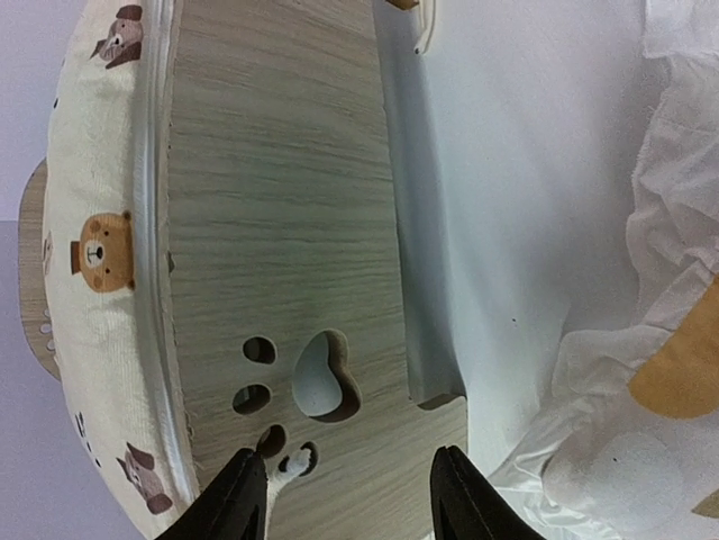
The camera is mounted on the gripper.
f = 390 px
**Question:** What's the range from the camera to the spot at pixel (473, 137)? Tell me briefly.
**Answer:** Depth: 19.4 cm.

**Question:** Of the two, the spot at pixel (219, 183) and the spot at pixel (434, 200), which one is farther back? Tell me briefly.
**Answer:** Farther: the spot at pixel (434, 200)

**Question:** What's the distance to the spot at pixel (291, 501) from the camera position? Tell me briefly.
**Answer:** Maybe 12.4 cm.

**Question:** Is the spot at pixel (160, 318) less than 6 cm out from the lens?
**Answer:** No

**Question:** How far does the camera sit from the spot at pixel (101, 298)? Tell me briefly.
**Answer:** It's 11.0 cm away.

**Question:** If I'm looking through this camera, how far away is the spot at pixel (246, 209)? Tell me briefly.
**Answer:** Estimated at 12.4 cm.

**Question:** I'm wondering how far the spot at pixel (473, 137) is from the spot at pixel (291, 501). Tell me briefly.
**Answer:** Looks like 19.3 cm.

